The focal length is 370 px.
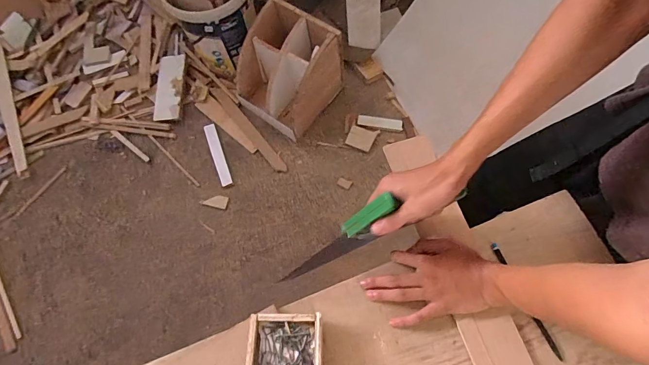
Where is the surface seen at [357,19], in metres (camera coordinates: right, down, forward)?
(0.135, -0.661, 1.494)

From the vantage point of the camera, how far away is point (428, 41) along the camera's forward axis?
4.826ft

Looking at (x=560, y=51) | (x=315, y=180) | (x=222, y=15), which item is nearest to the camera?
(x=560, y=51)

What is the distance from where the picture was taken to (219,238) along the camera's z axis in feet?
4.389

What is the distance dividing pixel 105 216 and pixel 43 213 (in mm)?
235

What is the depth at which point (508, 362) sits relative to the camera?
0.494m

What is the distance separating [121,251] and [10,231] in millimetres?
413

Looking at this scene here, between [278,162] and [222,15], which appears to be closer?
[222,15]

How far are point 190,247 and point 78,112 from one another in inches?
27.79

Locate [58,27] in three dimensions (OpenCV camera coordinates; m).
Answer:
(-1.111, -0.645, 1.536)

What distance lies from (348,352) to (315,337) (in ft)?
0.194

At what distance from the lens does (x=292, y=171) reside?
141.3 cm

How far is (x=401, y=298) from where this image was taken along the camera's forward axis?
50.5 centimetres

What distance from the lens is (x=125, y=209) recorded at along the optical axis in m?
1.368

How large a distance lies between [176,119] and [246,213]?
1.586 feet

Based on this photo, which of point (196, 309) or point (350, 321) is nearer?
point (350, 321)

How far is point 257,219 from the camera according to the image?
1346mm

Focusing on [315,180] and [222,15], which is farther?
[315,180]

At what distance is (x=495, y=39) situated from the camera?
1.478m

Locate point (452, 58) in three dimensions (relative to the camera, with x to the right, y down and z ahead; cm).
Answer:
(51.7, -49.9, 148.8)

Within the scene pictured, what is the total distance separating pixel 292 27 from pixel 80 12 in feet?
3.300

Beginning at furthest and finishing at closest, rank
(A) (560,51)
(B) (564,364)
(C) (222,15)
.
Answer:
(C) (222,15)
(B) (564,364)
(A) (560,51)

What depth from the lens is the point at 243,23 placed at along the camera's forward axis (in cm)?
129.6
